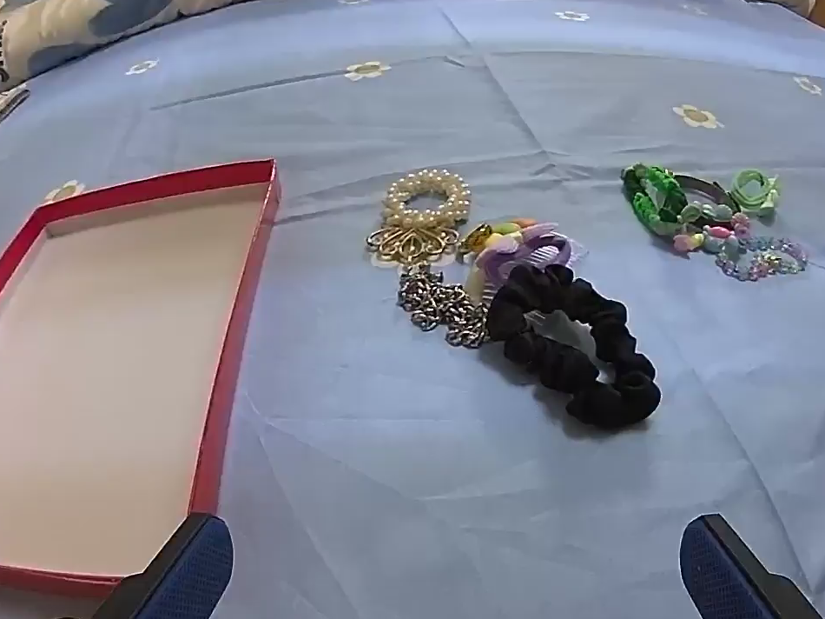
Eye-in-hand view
If this photo were rotated 360 degrees, which side would the black scrunchie be on, right or left?
A: right B: left
Answer: A
Would a person facing the camera need to reach to their left to get the black scrunchie?
A: yes B: no
Answer: A
